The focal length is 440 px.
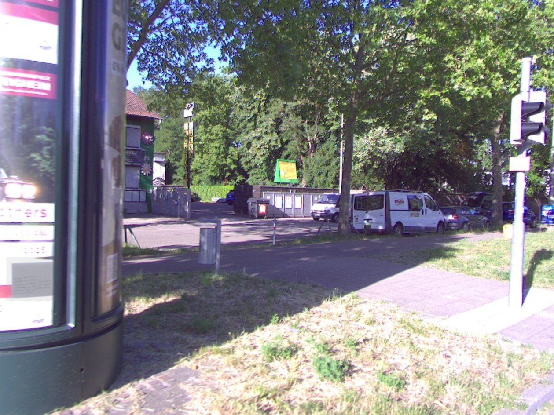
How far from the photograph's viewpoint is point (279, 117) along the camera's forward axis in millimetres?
48954

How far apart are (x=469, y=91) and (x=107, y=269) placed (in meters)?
9.72

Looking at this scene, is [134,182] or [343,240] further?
[134,182]

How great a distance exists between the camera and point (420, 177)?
5028 cm

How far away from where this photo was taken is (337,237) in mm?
15430

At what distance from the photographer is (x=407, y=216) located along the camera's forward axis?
18781mm

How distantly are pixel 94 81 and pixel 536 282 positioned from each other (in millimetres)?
8547

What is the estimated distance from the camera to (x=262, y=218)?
29.8 m

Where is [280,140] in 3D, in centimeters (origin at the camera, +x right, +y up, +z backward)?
(25, 666, -4548)

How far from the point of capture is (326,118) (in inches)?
1879

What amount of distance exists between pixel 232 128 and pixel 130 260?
167ft

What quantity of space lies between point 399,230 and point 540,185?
58.1 metres

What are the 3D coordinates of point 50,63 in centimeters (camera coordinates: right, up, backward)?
(-148, 91, -270)

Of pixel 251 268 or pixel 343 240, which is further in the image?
pixel 343 240

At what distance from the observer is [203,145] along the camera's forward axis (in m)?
55.8

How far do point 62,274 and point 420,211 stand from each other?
1584cm

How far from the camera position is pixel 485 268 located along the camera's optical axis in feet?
32.2

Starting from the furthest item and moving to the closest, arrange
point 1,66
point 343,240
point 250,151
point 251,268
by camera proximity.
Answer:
point 250,151, point 343,240, point 251,268, point 1,66

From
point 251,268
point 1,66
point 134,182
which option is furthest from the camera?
point 134,182

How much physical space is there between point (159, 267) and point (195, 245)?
606cm

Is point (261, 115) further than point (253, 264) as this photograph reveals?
Yes

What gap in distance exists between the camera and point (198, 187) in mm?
56292

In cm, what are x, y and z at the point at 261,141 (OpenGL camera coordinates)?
(-164, 650, -4499)
